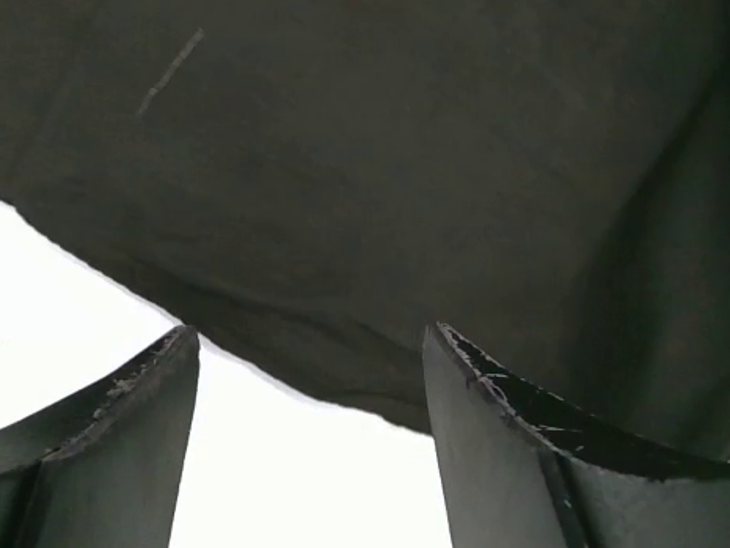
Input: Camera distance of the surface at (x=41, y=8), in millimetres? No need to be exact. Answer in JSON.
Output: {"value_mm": 280}
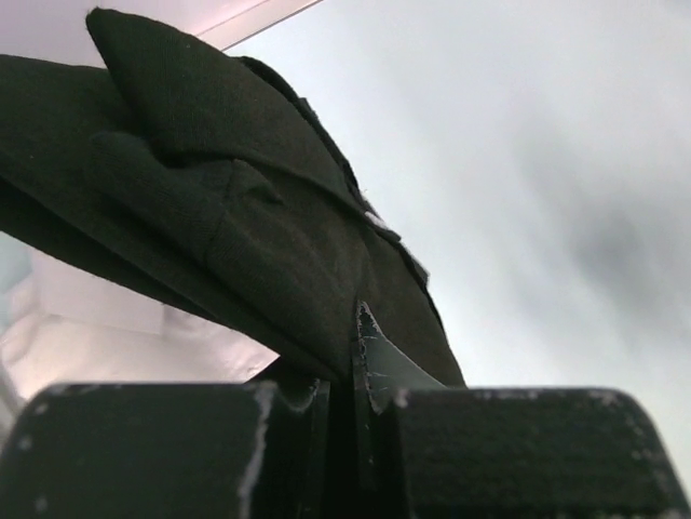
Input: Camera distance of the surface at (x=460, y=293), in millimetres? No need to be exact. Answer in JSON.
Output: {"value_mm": 386}
